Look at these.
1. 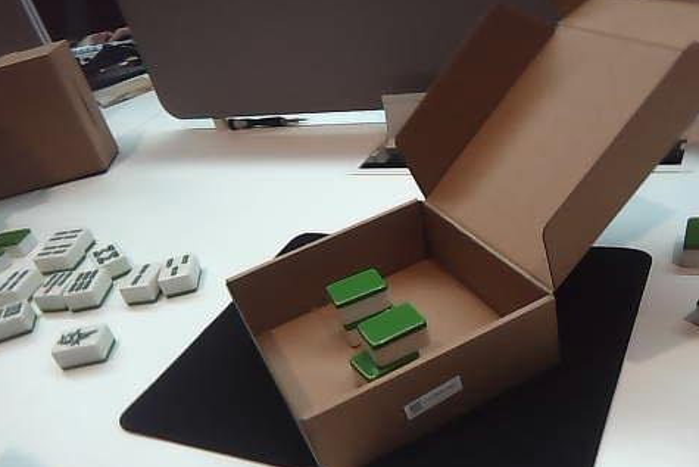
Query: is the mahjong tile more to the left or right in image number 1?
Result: Left
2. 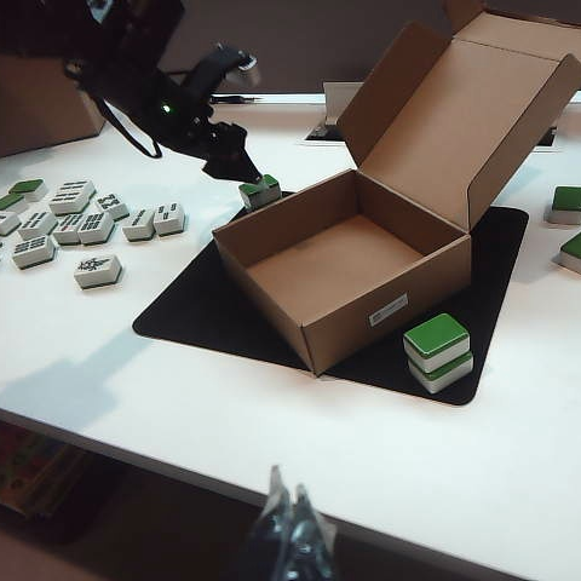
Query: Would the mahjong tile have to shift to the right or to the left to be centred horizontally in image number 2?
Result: Right
